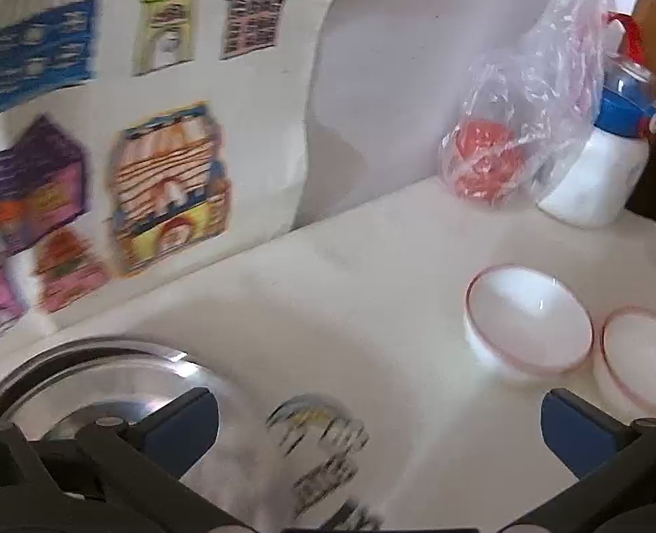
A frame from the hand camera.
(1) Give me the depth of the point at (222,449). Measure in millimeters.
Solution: Approximately 229 millimeters.
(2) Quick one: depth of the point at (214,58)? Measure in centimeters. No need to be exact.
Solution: Around 25 centimeters.
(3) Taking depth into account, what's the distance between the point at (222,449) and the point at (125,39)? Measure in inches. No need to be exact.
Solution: 8 inches
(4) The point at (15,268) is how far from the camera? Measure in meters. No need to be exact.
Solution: Roughly 0.24 meters.
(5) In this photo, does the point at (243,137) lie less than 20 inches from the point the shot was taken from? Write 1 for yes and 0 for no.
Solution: 1
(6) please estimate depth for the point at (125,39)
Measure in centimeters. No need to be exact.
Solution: That's 21 centimeters.
